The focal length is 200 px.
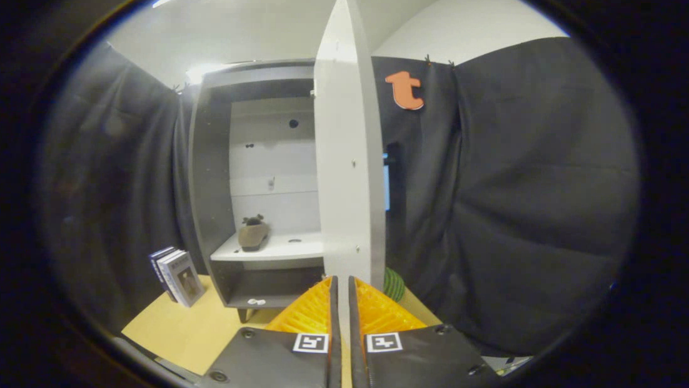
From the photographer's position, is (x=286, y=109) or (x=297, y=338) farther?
(x=286, y=109)

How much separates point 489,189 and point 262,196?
1008mm

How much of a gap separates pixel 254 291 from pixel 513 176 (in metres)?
1.150

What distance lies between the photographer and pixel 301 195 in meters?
0.779

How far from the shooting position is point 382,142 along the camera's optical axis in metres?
0.943

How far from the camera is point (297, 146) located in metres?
0.769

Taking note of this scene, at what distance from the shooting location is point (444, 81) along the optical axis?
868mm

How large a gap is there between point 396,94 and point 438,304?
1.471 m

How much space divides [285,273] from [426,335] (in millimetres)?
738

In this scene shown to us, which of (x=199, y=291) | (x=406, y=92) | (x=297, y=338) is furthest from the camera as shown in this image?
(x=406, y=92)

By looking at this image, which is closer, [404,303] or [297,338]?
[297,338]

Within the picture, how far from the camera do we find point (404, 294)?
29.82 inches

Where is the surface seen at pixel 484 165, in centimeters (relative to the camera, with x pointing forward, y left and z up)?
(81.9, -67.6, 16.1)

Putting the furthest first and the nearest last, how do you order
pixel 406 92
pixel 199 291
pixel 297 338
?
pixel 406 92
pixel 199 291
pixel 297 338

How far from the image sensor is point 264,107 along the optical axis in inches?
28.64

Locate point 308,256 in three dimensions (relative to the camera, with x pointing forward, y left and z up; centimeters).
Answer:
(50.0, 9.3, -18.3)

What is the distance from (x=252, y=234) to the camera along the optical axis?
1.637ft

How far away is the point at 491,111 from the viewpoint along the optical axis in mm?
736

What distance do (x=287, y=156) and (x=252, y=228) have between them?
14.75 inches

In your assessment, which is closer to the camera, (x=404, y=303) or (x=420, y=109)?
(x=404, y=303)

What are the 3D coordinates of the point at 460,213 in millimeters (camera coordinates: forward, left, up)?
(957, -612, -114)

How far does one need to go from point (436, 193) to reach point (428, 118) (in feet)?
1.440

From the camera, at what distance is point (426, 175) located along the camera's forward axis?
953 mm
